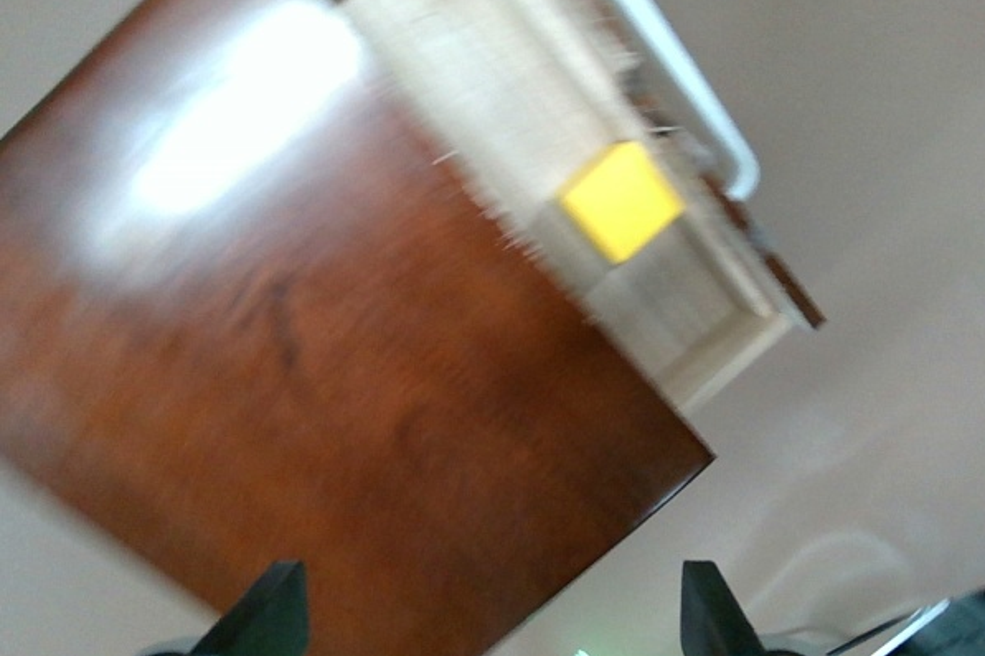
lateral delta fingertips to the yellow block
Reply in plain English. 58 mm to the right, more or less.
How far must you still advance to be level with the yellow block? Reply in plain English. Estimated 197 mm.
